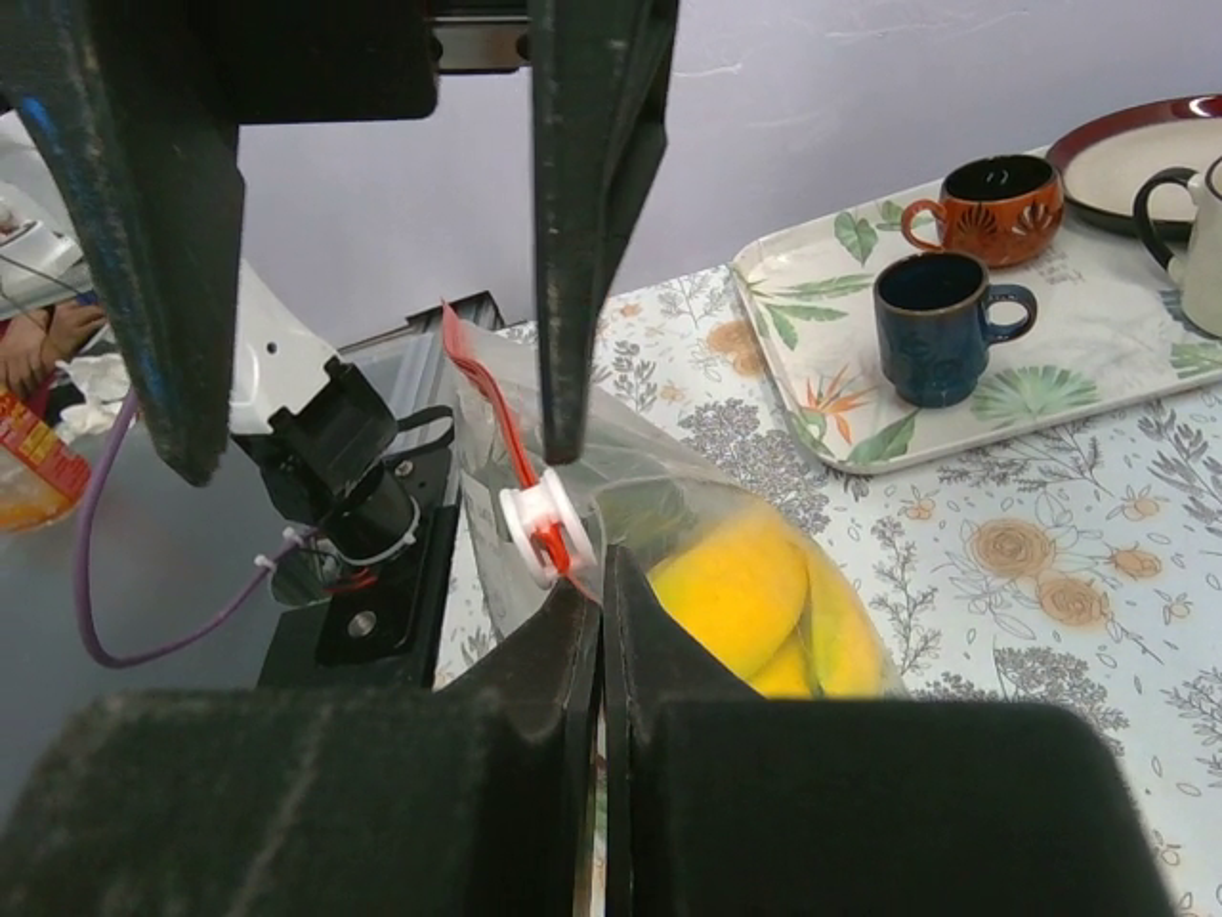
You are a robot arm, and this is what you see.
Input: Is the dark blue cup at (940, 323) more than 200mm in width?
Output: nope
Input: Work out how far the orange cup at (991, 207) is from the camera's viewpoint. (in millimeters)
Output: 508mm
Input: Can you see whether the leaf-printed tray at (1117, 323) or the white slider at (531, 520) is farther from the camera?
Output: the leaf-printed tray
